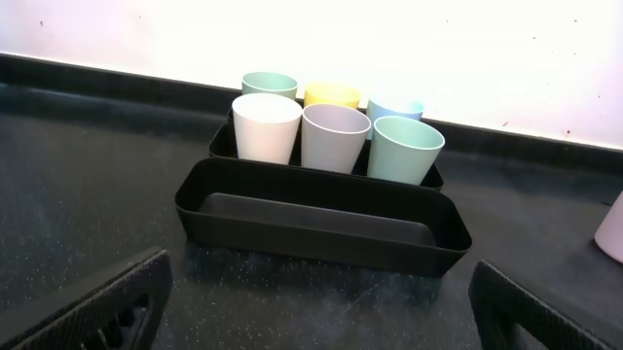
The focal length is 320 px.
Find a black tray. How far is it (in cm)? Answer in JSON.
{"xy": [226, 218], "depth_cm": 26.5}
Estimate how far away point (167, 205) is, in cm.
33.0
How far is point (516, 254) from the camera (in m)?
0.34
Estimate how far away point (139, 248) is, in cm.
27.9
